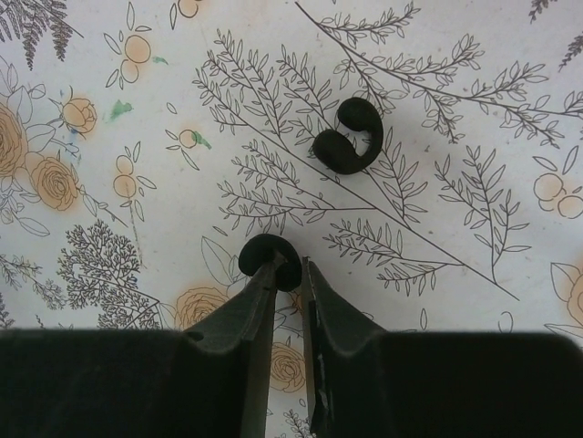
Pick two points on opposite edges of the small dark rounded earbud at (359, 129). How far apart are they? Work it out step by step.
Real size ≈ 2.6 cm
Opposite edges: (330, 168), (375, 109)
Size in pixels = √((375 - 330)² + (168 - 109)²) = 74 px
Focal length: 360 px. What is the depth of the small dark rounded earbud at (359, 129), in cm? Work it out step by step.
Depth = focal length · real size / size in pixels = 360 · 2.6 / 74 = 12.6 cm
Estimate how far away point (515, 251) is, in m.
0.13
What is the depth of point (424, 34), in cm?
12.3
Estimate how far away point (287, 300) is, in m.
0.16
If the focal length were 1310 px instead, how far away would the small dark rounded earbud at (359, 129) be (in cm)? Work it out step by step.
Depth = focal length · real size / size in pixels = 1310 · 2.6 / 74 = 46.0 cm
